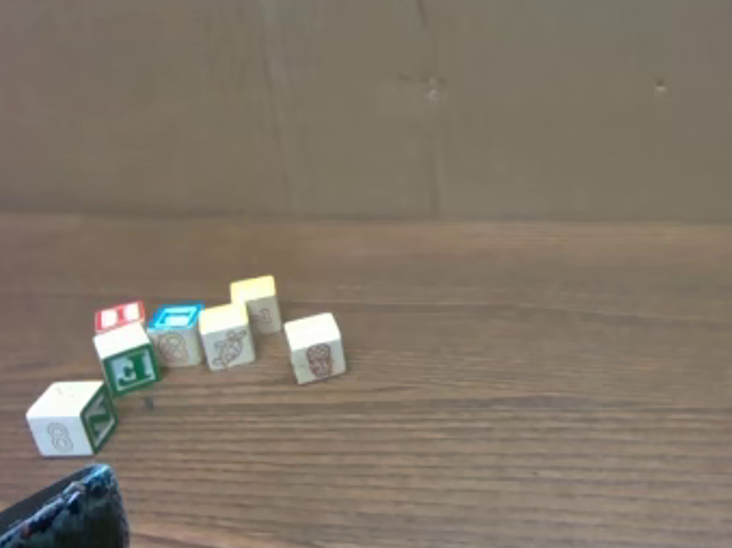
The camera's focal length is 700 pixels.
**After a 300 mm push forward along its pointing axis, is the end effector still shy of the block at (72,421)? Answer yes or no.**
No

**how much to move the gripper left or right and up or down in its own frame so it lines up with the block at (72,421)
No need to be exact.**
Left: 212 mm, then down: 171 mm

